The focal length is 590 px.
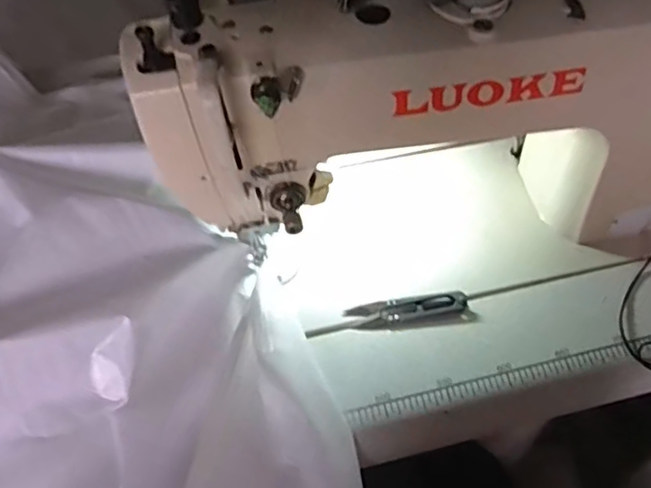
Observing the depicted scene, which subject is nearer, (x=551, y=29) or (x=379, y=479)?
(x=551, y=29)

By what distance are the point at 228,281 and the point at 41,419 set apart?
0.170m

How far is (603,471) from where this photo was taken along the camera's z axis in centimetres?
102.3

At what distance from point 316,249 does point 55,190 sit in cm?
21.3

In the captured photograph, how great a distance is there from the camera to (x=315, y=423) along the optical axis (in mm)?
429

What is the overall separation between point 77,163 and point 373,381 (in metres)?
0.292

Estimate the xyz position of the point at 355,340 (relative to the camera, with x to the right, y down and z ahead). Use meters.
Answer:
(0.026, 0.081, 0.486)

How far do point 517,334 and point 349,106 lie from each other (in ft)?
0.779

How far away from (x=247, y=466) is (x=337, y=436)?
0.068m

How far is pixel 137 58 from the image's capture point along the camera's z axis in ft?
1.189

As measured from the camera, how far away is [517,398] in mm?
454

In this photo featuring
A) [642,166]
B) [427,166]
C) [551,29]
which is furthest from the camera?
[427,166]

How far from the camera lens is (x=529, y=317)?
48.5 cm

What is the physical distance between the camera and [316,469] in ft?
1.373

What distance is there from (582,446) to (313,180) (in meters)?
0.933

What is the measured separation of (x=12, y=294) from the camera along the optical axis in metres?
0.442

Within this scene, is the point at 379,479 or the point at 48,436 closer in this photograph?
the point at 48,436

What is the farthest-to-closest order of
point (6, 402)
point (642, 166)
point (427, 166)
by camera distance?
1. point (427, 166)
2. point (642, 166)
3. point (6, 402)

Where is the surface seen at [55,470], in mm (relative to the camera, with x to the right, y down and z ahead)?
(-182, 157, 417)

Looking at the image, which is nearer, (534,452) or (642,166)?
(642,166)

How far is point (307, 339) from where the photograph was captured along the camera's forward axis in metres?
0.483

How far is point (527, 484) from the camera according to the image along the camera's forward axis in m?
1.149

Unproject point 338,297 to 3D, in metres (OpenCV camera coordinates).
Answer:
(0.014, 0.049, 0.536)
